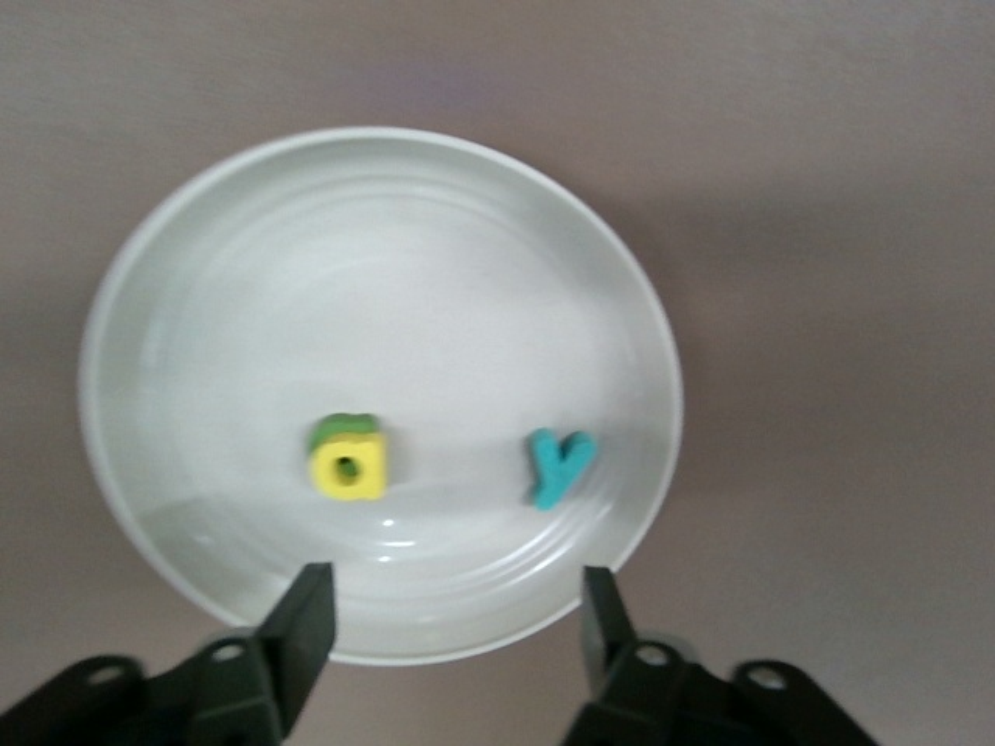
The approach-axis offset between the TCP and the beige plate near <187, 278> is 0.040 m.
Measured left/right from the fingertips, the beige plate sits 0.090 m to the left.
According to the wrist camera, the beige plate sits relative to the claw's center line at 0.087 m up.
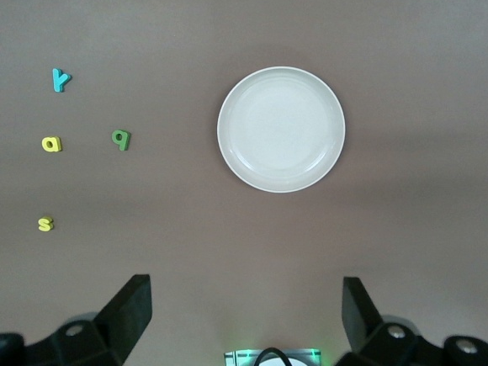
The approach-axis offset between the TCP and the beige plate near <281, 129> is 0.371 m.
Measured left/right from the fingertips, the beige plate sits 0.030 m to the right.
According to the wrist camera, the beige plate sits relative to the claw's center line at 0.076 m up.
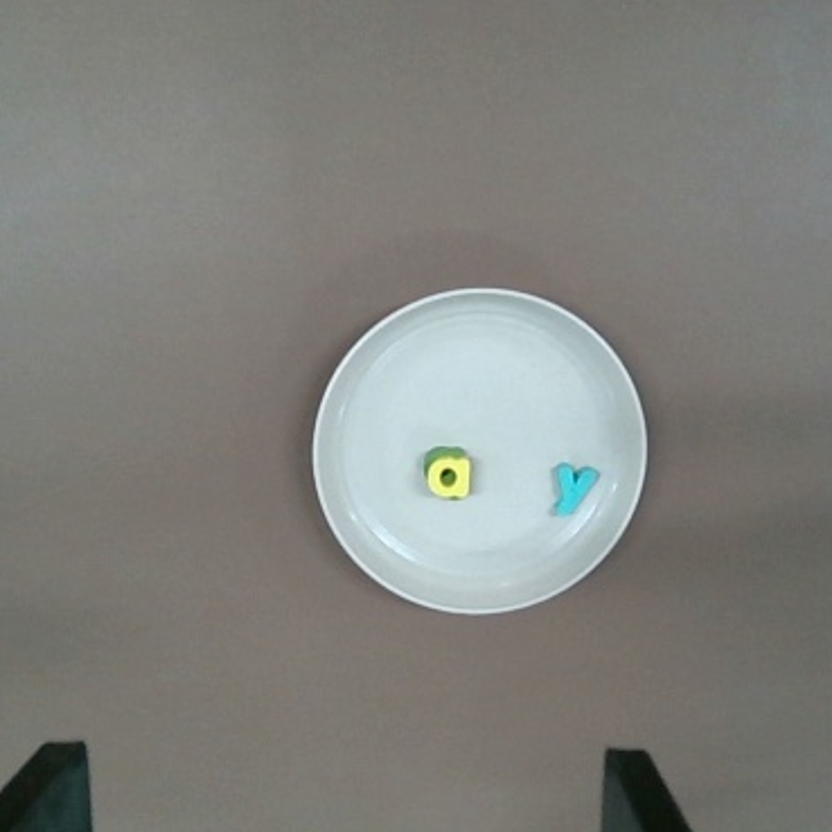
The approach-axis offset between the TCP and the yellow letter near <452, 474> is 0.371 m.
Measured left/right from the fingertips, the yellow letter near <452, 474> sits 0.039 m to the right.
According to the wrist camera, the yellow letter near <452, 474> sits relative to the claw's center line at 0.002 m up.
